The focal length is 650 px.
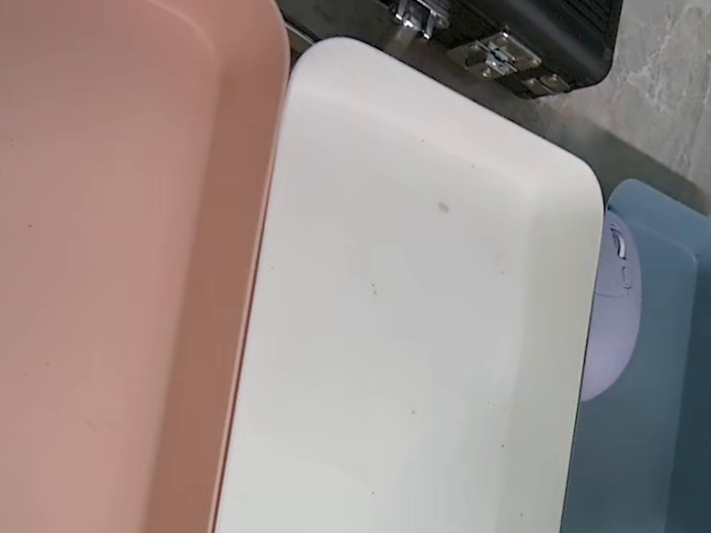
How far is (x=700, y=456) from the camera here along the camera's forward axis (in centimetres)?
44.0

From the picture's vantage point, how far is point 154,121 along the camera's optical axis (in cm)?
26.2

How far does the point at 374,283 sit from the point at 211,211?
82mm

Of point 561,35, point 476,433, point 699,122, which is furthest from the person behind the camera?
point 699,122

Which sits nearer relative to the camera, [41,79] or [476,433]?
[41,79]

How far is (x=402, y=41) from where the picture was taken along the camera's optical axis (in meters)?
0.287

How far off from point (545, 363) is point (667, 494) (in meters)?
0.203

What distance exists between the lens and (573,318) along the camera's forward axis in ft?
1.102

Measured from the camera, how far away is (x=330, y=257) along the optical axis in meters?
0.298

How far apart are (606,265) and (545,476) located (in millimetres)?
117

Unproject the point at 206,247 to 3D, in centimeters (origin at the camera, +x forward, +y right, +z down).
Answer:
(25.8, -5.1, -0.5)

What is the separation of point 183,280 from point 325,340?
0.212 ft

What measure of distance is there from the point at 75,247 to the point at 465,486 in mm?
210

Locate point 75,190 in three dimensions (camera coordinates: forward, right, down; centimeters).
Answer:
(25.0, -9.0, -2.3)

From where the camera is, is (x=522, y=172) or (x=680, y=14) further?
(x=680, y=14)

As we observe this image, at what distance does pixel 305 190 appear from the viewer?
0.290 m

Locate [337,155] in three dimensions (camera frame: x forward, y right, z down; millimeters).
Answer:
(298, -5, -45)

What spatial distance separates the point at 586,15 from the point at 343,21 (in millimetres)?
109

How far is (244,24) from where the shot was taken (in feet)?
0.824

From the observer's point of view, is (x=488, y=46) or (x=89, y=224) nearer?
(x=89, y=224)

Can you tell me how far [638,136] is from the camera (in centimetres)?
41.6

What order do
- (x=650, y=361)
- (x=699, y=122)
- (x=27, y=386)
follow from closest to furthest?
(x=27, y=386) → (x=650, y=361) → (x=699, y=122)

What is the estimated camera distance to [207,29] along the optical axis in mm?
265
